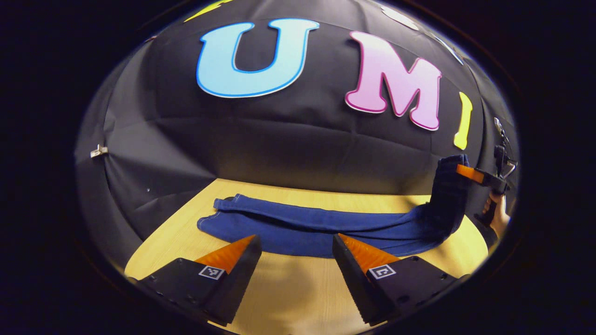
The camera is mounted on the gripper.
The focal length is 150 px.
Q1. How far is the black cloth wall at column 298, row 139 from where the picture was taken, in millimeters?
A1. 387mm.

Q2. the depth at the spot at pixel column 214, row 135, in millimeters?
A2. 391mm.

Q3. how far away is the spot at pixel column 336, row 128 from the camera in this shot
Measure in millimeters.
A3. 356mm.

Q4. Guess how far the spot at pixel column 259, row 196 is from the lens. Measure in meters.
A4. 0.479m.

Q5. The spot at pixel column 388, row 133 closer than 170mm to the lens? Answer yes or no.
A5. No.

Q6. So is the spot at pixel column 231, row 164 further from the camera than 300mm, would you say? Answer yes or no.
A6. Yes.

